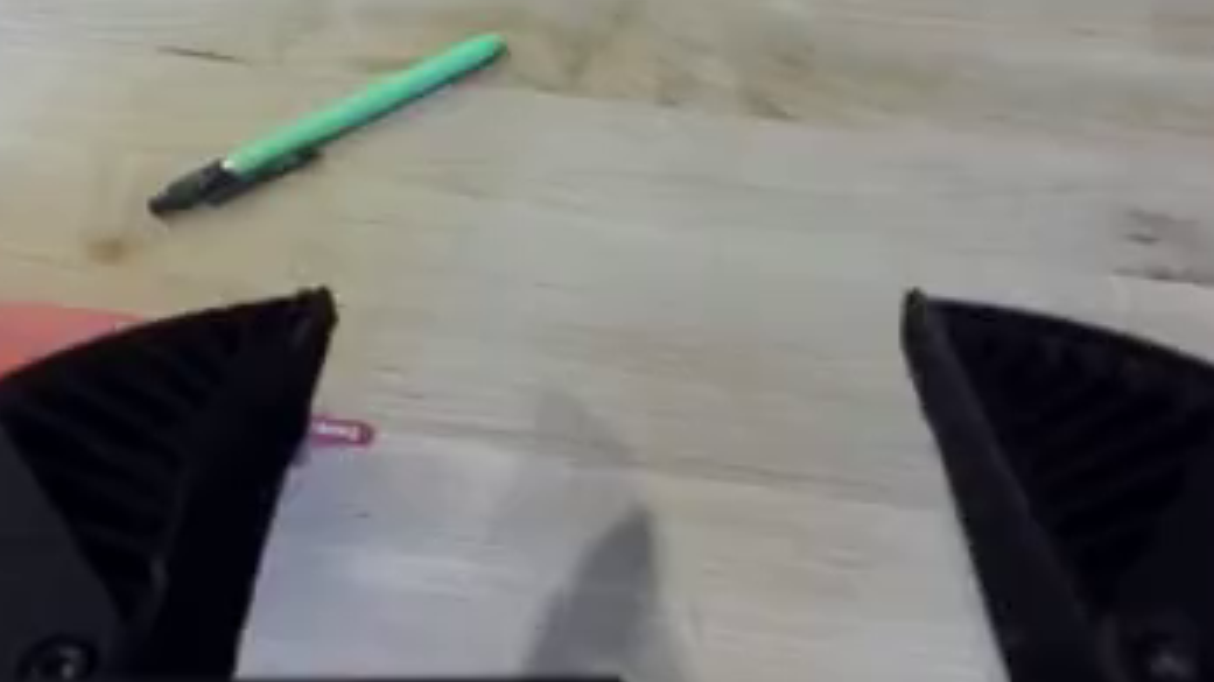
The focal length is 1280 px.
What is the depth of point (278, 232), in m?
0.478
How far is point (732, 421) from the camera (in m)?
0.441
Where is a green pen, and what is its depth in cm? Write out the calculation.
Location: (285, 148)
Opposite edges: (150, 212), (501, 46)
Span in the image = sqrt((501 - 150)^2 + (212 - 46)^2) = 388 px
True span: about 14.6 cm
Depth = focal length * true span / span in the image = 1280 * 14.6 / 388 = 48.2 cm
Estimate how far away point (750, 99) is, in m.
0.487
